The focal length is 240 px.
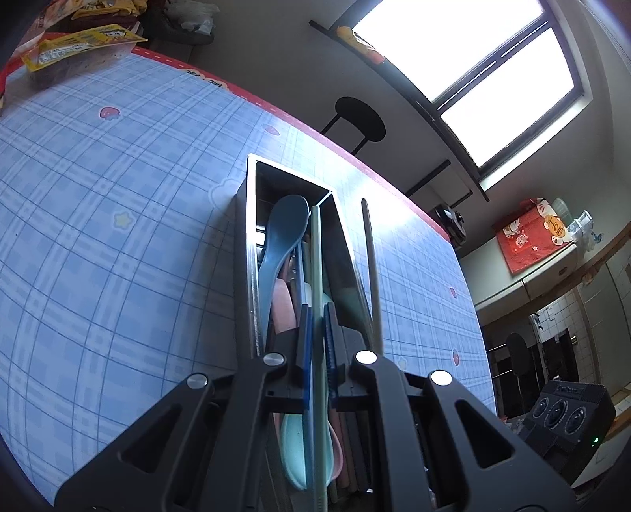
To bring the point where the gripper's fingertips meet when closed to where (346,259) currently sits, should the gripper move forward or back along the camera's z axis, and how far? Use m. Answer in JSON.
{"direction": "forward", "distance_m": 0.069}

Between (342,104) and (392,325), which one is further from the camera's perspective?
(342,104)

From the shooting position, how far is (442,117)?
1128 mm

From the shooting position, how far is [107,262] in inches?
4.34

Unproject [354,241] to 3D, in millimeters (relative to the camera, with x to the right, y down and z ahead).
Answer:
(48, -14, 293)

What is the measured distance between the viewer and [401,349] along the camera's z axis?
24.2cm

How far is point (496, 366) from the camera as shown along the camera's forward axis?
2.070 metres

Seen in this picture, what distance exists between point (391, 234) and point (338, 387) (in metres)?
0.329

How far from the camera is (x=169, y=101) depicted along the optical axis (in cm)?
21.3

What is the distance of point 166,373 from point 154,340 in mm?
20

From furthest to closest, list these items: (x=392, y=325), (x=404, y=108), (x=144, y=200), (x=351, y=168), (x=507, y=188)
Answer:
(x=507, y=188) → (x=404, y=108) → (x=351, y=168) → (x=392, y=325) → (x=144, y=200)

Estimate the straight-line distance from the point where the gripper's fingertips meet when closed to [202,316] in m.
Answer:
0.072

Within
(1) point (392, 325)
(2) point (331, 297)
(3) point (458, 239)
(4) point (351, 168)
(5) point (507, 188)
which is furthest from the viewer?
(5) point (507, 188)

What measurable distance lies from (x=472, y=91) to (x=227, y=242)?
5.064 feet

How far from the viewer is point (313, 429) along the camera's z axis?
9.6cm

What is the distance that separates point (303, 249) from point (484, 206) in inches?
70.54

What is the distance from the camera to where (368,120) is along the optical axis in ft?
2.858

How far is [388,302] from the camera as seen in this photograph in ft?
0.887

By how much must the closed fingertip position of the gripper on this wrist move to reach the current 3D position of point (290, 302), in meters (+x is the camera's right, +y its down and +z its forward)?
(-0.017, -0.001, 0.033)

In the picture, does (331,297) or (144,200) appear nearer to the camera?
(144,200)

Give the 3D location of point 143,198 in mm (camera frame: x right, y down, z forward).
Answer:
(-129, -41, 147)

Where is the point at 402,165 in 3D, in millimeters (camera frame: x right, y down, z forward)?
(494, -495, 1252)

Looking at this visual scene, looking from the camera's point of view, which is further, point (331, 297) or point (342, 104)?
point (342, 104)

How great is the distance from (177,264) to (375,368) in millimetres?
136

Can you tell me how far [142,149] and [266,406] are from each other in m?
0.222

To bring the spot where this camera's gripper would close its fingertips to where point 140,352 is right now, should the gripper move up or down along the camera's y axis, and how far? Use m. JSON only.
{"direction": "down", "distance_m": 0.021}

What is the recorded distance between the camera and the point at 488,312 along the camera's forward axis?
1.449 meters
